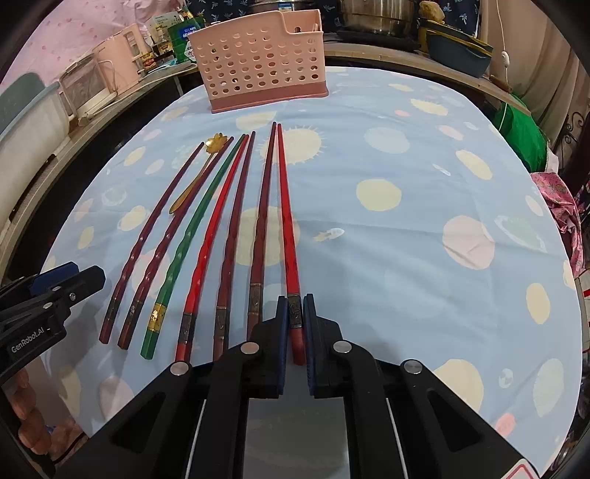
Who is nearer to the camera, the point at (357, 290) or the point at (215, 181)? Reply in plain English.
Of the point at (357, 290) and the point at (215, 181), nearest the camera position is the point at (357, 290).
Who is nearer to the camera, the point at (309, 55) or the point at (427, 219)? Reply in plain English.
Of the point at (309, 55) and the point at (427, 219), nearest the camera position is the point at (427, 219).
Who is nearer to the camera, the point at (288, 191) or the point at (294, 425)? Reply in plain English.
Of the point at (288, 191) and the point at (294, 425), nearest the camera position is the point at (294, 425).
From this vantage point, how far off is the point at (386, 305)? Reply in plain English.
Looking through the camera, the point at (386, 305) is about 12 centimetres away.
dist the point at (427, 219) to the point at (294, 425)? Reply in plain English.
The distance from the point at (427, 219) to the point at (294, 425) is 16 centimetres.
